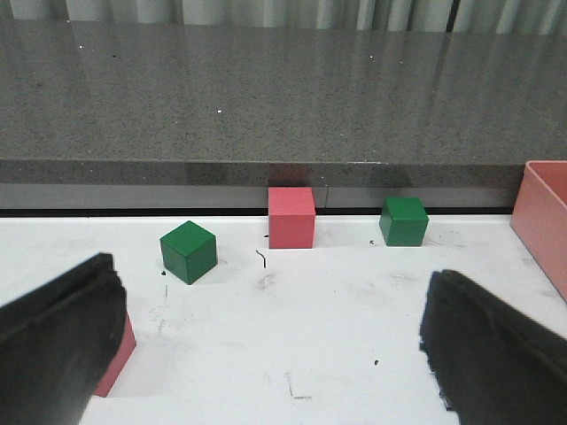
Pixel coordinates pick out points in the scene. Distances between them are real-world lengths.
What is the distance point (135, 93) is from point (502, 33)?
0.94m

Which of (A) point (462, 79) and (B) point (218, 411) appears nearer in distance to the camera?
(B) point (218, 411)

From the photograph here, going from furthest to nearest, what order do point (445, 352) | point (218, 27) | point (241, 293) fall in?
point (218, 27) > point (241, 293) > point (445, 352)

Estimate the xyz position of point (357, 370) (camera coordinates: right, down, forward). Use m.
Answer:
(0.074, 0.180, 0.442)

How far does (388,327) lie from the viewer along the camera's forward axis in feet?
1.59

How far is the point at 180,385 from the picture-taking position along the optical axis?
0.42 m

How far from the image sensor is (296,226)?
55.9cm

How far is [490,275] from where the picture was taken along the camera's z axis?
555 mm

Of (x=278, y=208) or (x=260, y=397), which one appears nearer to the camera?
(x=260, y=397)

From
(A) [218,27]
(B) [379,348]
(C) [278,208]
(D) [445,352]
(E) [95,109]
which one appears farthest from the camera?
(A) [218,27]

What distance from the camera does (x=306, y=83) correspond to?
81.0 cm

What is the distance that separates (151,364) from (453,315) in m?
0.41

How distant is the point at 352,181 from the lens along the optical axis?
0.61m

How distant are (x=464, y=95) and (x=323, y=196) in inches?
14.36

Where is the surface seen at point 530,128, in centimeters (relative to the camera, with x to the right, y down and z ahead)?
(38.6, -10.0, 68.8)

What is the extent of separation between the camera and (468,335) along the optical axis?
0.09m

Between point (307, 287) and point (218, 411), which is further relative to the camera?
point (307, 287)

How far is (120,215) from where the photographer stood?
0.63 metres

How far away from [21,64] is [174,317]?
2.070 feet

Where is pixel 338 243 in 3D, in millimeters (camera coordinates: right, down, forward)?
(75, 70, 594)

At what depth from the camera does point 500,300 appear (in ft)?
0.27

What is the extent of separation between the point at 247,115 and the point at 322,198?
0.608 feet

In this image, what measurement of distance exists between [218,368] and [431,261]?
12.03 inches
